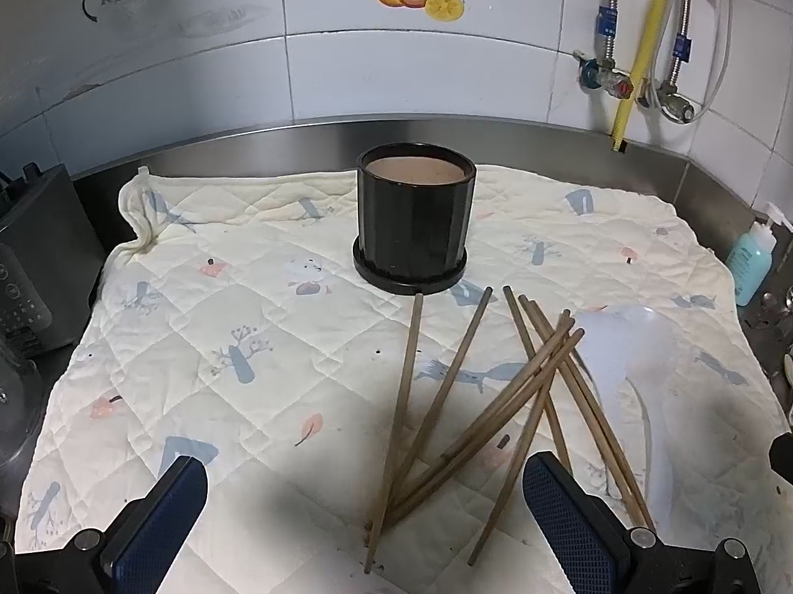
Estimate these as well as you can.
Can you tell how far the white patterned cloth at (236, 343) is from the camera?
Maybe 315 millimeters.
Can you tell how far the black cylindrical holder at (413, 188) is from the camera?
Maybe 273 millimeters.
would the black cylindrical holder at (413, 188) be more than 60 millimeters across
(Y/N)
Y
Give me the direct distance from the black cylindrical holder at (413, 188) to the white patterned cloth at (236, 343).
Estimated: 191 millimeters.
